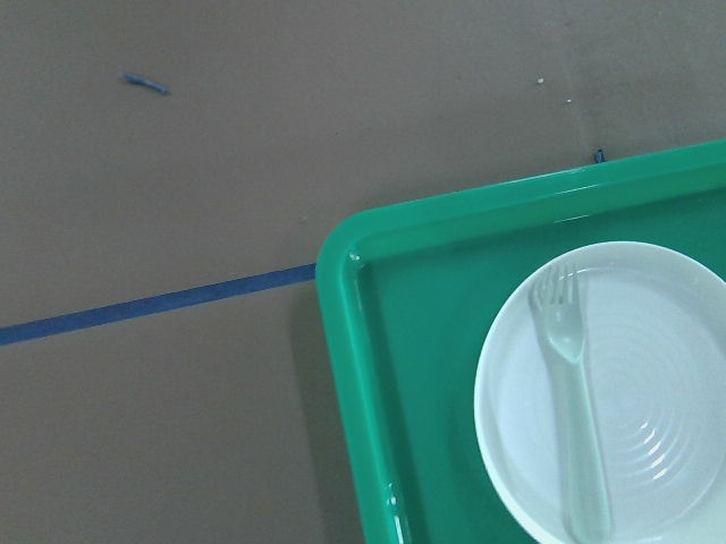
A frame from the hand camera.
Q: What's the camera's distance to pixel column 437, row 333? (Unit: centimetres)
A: approx. 30.8 centimetres
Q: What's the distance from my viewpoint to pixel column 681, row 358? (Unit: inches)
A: approx. 11.9 inches
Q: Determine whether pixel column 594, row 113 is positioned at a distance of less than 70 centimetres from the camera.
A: yep
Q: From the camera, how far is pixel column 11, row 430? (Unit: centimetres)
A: approx. 29.7 centimetres
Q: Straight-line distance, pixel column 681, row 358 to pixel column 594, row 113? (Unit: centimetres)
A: approx. 16.1 centimetres
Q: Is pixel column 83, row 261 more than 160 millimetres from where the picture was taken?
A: yep
